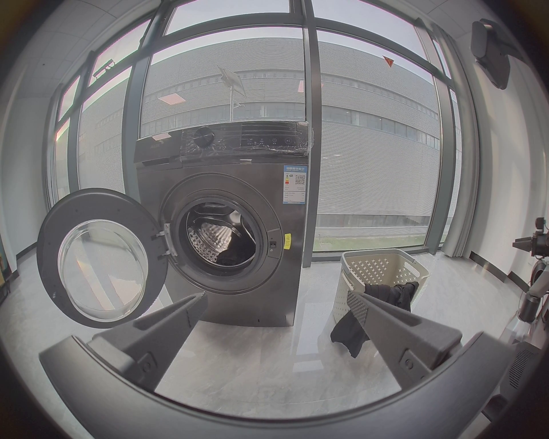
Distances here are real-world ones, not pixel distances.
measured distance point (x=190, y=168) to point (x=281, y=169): 27 centimeters
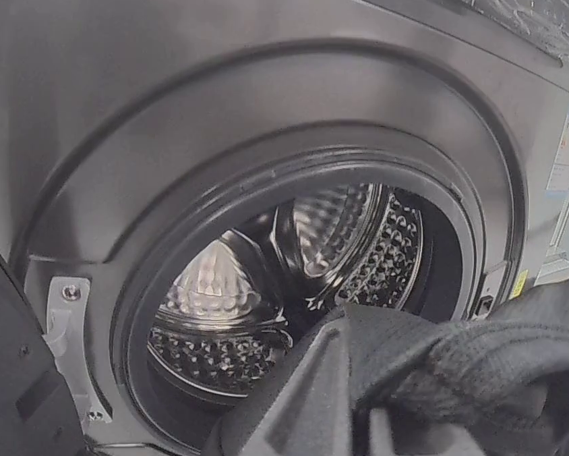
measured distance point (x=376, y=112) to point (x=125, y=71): 15 centimeters
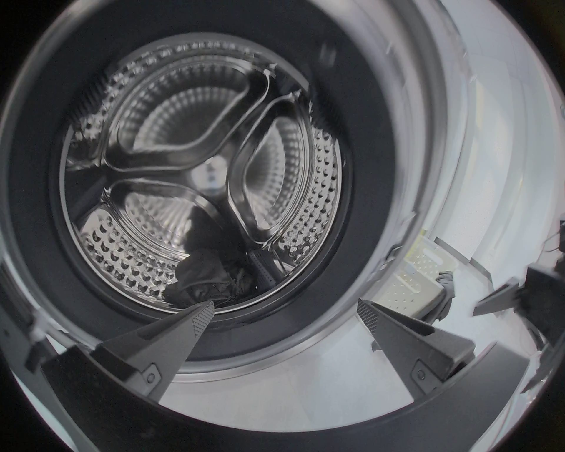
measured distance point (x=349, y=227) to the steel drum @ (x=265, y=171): 26 centimeters
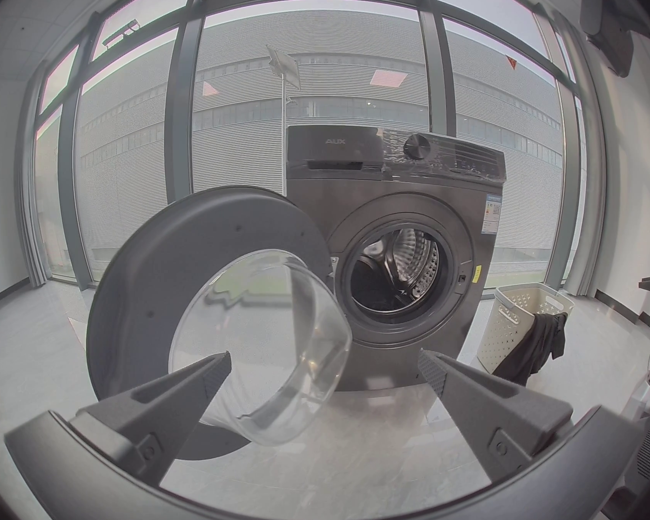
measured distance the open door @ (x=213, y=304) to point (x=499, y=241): 168 centimeters
